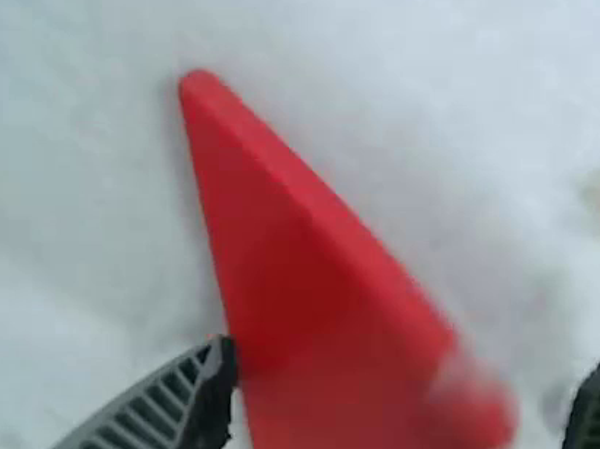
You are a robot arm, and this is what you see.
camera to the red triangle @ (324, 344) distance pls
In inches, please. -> 4.3 inches
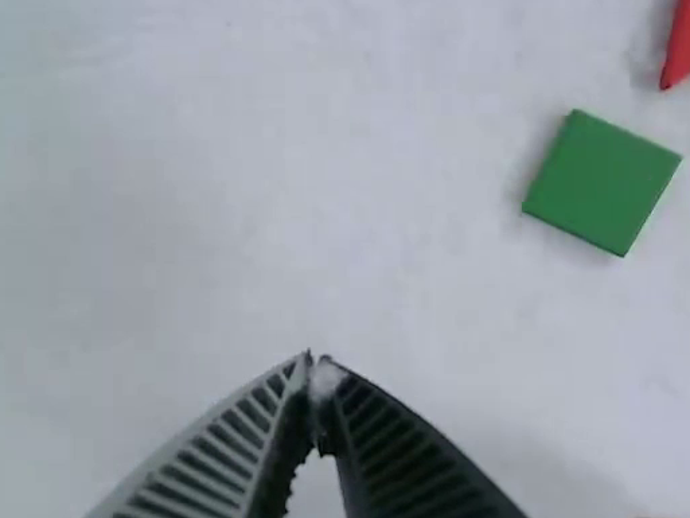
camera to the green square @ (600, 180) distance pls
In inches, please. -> 7.4 inches
